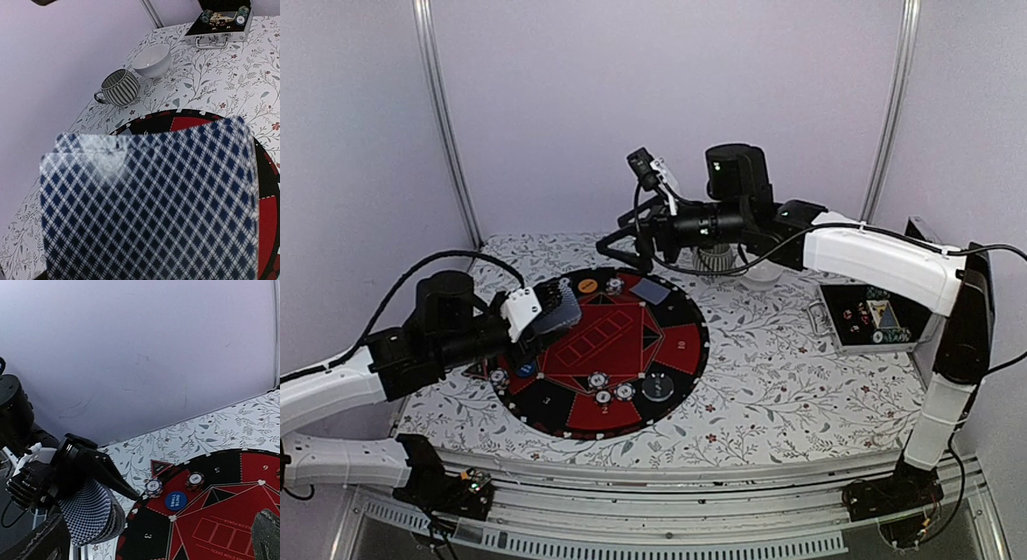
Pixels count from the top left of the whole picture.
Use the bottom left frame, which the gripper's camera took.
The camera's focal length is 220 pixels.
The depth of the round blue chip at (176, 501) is 45 cm.
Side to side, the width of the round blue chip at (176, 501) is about 5 cm.
